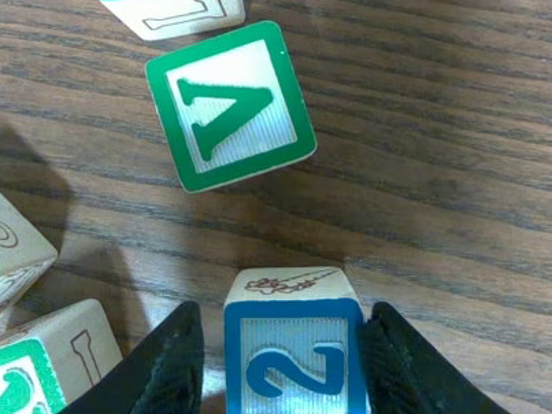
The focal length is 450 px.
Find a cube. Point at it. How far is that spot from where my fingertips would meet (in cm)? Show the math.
Where the fingertips would meet: pixel (275, 329), depth ≈ 9.5 cm
Cube: pixel (223, 82), depth ≈ 9.3 cm
Ahead = object depth − fingertip depth = 9.3 − 9.5 = -0.2 cm
Right of the fingertips ≈ -1.1 cm
Down from the fingertips ≈ -5.2 cm
Total distance = √(ahead² + right² + down²) = √((-0.2)² + (-1.1)² + (-5.2)²) = 5.3 cm
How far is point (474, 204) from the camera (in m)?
0.122
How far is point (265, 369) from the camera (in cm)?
8.7
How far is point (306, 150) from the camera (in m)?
0.093
